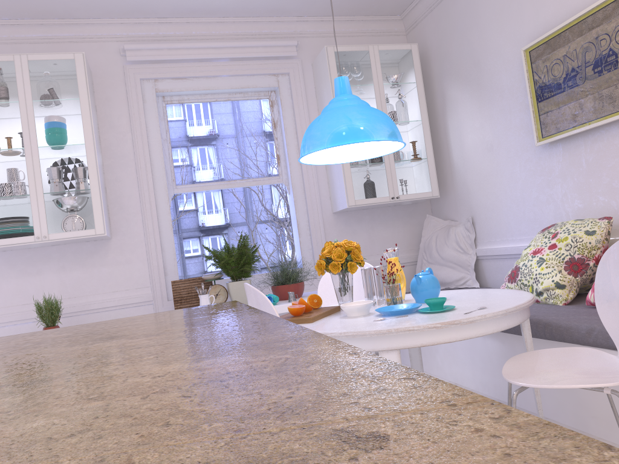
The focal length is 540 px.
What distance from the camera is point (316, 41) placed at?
468cm

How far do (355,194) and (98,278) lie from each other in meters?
2.08

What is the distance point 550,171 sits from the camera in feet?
11.0

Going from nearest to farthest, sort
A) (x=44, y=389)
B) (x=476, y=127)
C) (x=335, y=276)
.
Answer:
(x=44, y=389) → (x=335, y=276) → (x=476, y=127)

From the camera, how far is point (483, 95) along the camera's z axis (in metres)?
3.92

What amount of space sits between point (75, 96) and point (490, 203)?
121 inches

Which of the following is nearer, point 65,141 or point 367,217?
point 65,141

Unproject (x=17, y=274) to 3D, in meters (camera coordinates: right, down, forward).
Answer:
(-2.14, 0.31, 3.93)

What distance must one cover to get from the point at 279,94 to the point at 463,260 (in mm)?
2068

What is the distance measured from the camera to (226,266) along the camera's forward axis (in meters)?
3.75

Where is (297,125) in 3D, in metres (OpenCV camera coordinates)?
(-0.11, -0.91, 4.58)

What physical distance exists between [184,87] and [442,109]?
2.14 m

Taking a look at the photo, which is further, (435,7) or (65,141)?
(435,7)

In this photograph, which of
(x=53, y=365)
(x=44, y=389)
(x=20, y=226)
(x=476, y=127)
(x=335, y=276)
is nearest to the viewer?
(x=44, y=389)

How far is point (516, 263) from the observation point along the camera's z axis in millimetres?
3100

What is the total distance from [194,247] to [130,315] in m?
3.47

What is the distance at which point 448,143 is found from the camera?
14.6 feet

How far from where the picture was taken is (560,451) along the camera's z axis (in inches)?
8.2

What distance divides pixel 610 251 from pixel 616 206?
1.28 m

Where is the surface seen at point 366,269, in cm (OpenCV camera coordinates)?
(27, 18, 259)

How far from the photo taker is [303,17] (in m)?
4.58

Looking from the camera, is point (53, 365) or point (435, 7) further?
point (435, 7)

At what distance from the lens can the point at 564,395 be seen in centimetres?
241
